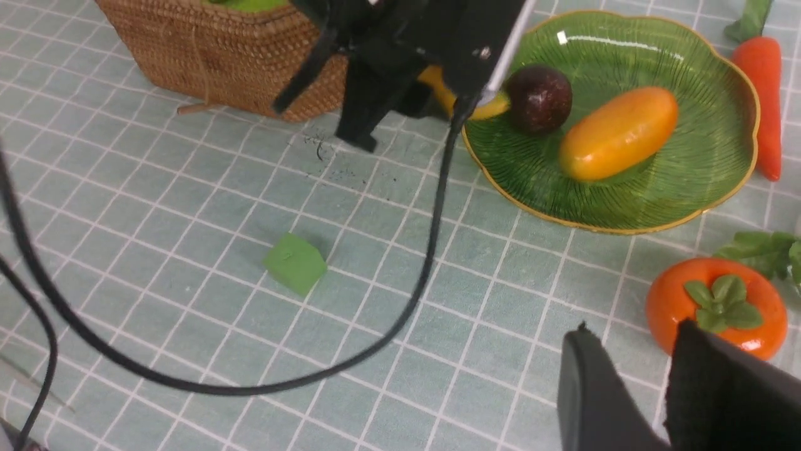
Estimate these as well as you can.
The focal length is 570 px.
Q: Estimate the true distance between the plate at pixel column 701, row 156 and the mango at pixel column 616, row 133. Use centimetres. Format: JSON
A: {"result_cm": 10.2}
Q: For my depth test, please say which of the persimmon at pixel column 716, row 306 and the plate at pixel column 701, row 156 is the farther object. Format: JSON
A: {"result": "plate"}
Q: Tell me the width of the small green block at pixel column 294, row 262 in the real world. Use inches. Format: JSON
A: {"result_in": 1.9}
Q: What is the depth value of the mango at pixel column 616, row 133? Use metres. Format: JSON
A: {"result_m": 0.461}
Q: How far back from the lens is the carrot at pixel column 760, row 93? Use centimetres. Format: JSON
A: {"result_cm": 50.1}
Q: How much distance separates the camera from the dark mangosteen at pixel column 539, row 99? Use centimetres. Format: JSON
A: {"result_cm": 49.7}
